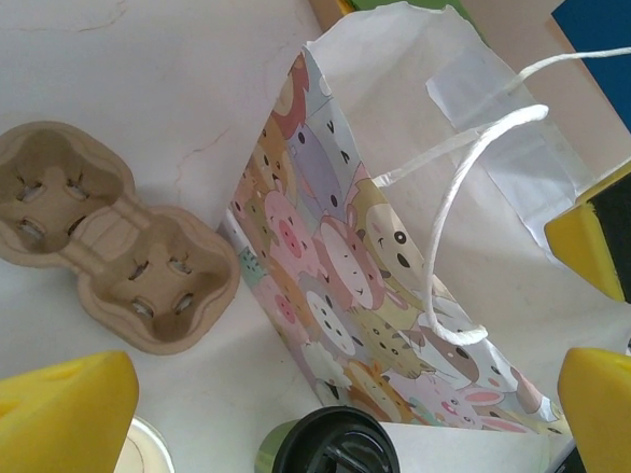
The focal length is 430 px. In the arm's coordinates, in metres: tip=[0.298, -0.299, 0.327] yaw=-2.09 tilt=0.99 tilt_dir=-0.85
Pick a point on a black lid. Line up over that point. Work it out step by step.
Black lid: at (337, 440)
Where the gripper would land: (184, 412)
Error right in the image ≈ 0.082 m
Error up in the image ≈ -0.019 m
Image right, in the arm's axes = (cos(yaw), sin(yaw)) = (cos(-2.09), sin(-2.09)) = (-0.496, -0.868)
Image up, in the arm's axes = (-sin(yaw), cos(yaw)) = (0.868, -0.496)
Move = error right × image right + error up × image up = 0.082 × (-0.496, -0.868) + (-0.019) × (0.868, -0.496) = (-0.057, -0.062) m
Target = tip + move = (0.298, -0.299) + (-0.057, -0.062) = (0.241, -0.361) m
Distance to move = √((-0.057)² + (-0.062)²) = 0.084 m
Lined up before moving (within 0.02 m)? 0.084 ≥ 0.02, so no
